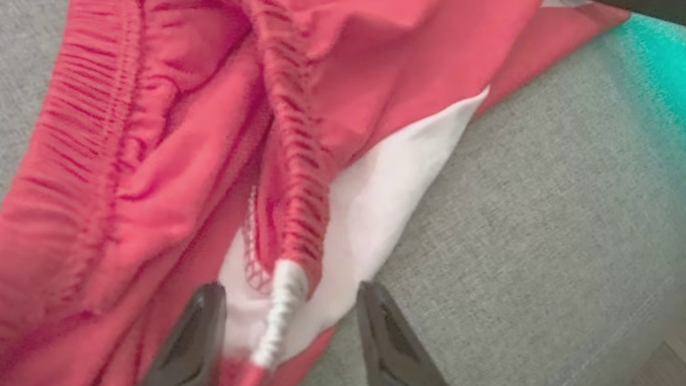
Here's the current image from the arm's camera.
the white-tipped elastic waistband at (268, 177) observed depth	12.6 cm
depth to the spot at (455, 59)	17.1 cm
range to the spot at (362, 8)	14.5 cm
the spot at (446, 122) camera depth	15.8 cm
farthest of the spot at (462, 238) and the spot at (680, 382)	The spot at (680, 382)
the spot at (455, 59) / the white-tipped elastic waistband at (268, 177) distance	8.2 cm
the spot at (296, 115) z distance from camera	11.8 cm
